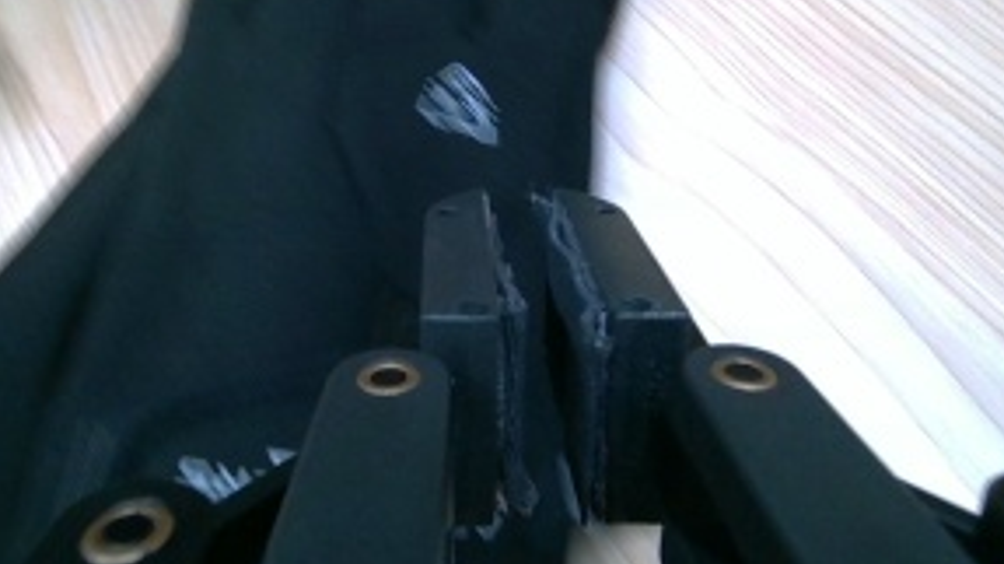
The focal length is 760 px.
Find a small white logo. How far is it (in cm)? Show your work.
Position in the image: (456, 106)
Opposite edges: (425, 88), (498, 113)
Size in the image = sqrt((498 - 425)^2 + (113 - 88)^2) = 77 px
Physical size ≈ 1.8 cm
Depth = focal length * physical size / size in the image = 760 * 1.8 / 77 = 17.8 cm
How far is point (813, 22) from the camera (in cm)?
18.8
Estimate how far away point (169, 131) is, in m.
0.170
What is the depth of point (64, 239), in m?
0.164
